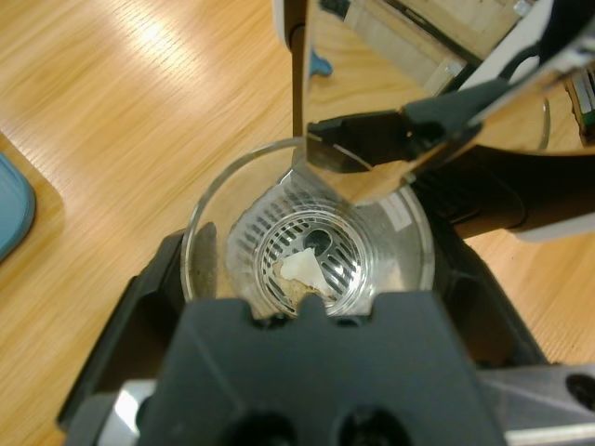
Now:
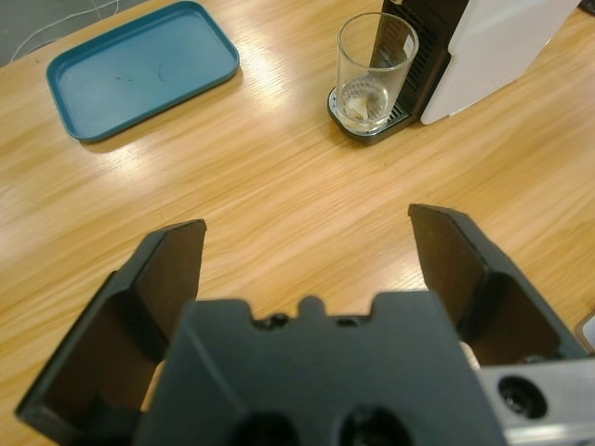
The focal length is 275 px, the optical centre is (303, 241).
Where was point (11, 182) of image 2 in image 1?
out of view
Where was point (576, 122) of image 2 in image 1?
out of view
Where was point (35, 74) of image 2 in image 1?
out of view
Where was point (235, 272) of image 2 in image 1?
out of view
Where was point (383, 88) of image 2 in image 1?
hidden
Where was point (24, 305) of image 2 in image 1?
out of view
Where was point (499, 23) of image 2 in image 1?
out of view
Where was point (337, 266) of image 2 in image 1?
out of view
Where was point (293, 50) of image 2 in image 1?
[140, 135]
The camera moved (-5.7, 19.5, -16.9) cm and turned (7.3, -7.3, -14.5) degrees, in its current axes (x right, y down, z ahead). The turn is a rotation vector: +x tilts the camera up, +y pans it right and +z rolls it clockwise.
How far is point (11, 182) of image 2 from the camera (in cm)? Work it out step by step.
In image 1: out of view, so can't triangulate
Depth by eye ≈ 32.4 cm
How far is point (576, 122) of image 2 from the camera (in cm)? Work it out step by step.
In image 1: out of view, so can't triangulate
Depth by eye ≈ 35.2 cm
